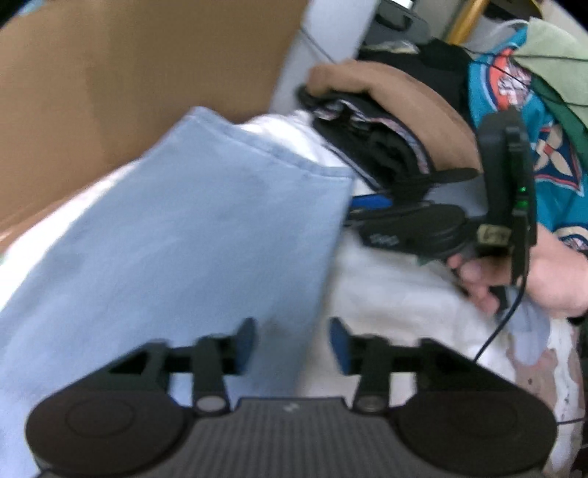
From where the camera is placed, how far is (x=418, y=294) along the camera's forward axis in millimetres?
224

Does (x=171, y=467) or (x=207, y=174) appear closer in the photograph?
(x=171, y=467)

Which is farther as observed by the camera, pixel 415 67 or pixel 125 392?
pixel 415 67

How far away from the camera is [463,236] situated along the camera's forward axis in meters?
0.134

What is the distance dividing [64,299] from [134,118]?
0.618 ft

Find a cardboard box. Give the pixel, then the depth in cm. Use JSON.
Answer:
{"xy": [128, 74], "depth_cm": 17.4}

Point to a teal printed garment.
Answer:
[534, 117]

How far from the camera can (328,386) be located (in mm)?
170

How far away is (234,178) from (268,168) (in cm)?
3.6

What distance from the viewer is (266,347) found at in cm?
17.1

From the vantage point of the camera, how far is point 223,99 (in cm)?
27.5

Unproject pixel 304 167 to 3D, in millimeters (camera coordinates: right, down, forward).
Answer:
(9, -87, 262)

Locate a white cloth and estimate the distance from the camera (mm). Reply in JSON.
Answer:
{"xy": [397, 305], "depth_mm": 215}

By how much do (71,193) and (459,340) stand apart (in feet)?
1.409

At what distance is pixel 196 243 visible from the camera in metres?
0.201

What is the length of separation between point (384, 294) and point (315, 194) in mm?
110

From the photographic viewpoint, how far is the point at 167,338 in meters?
0.159

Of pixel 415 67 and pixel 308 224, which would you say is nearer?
pixel 308 224

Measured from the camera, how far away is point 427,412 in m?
0.051

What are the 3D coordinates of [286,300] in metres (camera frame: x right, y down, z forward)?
(-0.006, 0.034, 0.194)
